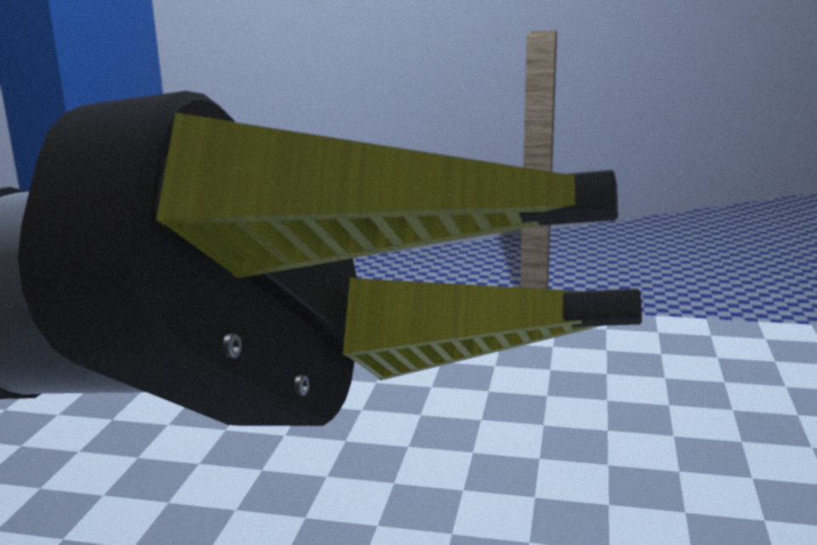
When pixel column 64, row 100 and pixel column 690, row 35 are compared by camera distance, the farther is pixel column 690, row 35.
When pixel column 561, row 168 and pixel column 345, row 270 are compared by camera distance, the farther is pixel column 561, row 168.
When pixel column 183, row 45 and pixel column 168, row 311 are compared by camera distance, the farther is pixel column 183, row 45.
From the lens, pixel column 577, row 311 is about 0.2 m away.
